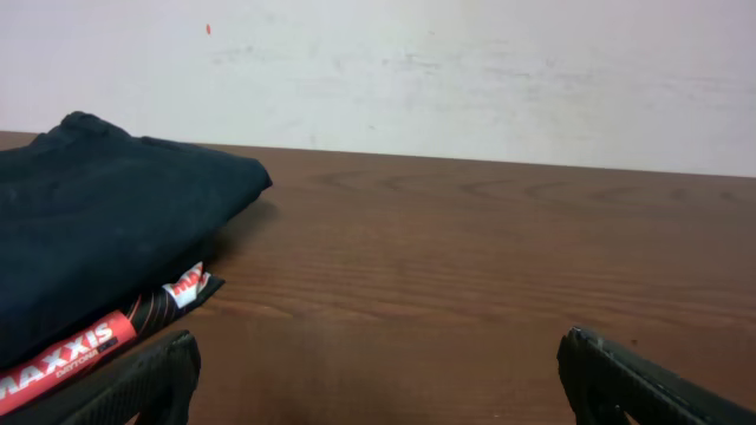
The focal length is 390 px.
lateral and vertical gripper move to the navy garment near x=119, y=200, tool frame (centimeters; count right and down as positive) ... -19.3, 4.3
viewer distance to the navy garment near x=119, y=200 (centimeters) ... 28.1
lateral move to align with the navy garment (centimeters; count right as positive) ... -19.3
